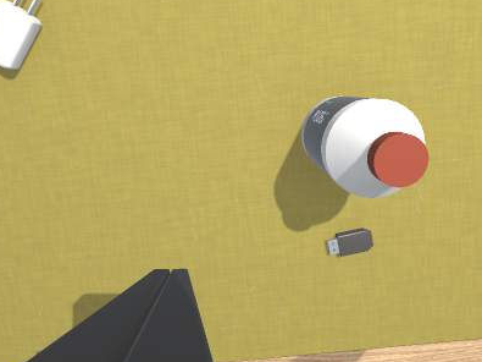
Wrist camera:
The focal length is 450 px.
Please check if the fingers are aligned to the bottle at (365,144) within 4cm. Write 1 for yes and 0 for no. 0
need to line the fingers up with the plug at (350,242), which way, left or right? right
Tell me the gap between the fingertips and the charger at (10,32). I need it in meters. about 0.30m
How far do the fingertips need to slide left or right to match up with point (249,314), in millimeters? right 39mm
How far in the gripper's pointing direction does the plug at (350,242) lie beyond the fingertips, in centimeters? about 25cm
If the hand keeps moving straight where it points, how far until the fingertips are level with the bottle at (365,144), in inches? about 5in
